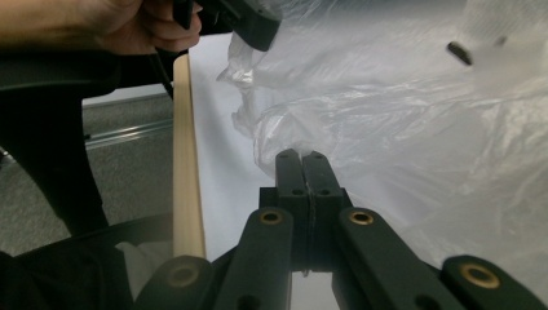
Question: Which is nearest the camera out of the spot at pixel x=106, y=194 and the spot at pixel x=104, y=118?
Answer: The spot at pixel x=106, y=194, by the look of it.

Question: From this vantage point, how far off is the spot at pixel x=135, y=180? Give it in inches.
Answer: 44.1 inches from the camera.

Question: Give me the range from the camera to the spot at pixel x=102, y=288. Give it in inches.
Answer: Roughly 10.6 inches from the viewpoint.

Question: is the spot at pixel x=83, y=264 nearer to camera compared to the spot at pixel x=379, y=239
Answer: No.

